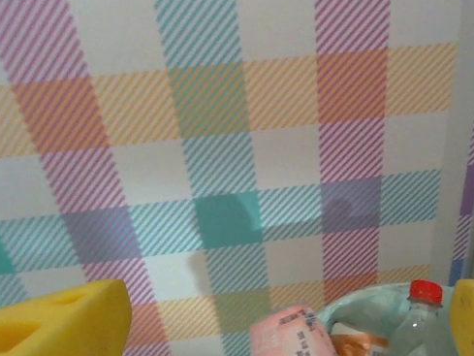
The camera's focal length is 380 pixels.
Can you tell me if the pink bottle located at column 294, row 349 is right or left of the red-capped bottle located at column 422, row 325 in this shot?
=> Left.
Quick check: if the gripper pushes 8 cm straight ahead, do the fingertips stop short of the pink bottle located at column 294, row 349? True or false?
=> True.
